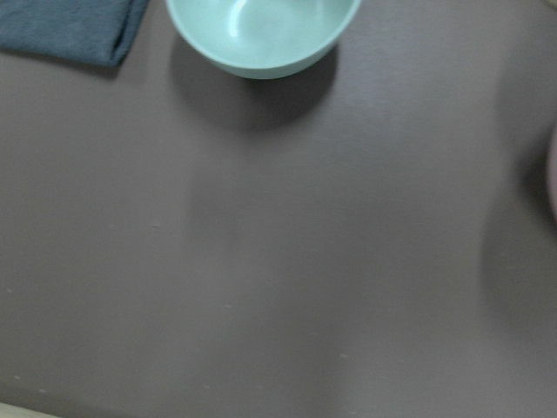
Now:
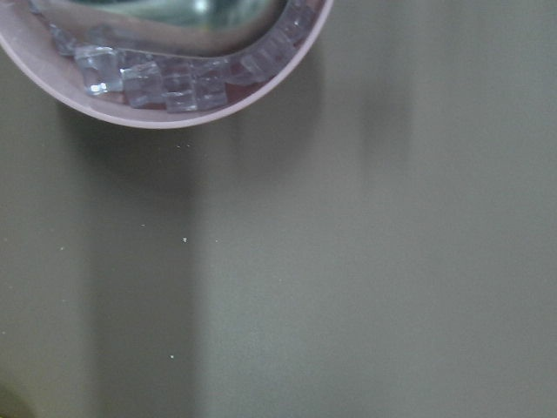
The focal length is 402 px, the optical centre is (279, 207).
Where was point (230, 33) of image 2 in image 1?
out of view
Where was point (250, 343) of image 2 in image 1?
out of view
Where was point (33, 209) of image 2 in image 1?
[439, 383]
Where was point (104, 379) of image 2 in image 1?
out of view
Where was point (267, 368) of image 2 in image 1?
out of view
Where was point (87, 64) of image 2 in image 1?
out of view
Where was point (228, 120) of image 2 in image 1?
out of view
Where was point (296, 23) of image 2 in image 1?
out of view
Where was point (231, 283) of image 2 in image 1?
out of view
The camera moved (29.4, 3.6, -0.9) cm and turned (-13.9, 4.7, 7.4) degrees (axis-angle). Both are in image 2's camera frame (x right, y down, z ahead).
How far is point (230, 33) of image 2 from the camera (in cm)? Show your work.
In image 1: out of view, so can't triangulate
Depth ≈ 22.1 cm
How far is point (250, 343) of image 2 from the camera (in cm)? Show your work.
In image 1: out of view, so can't triangulate
Depth ≈ 33.3 cm
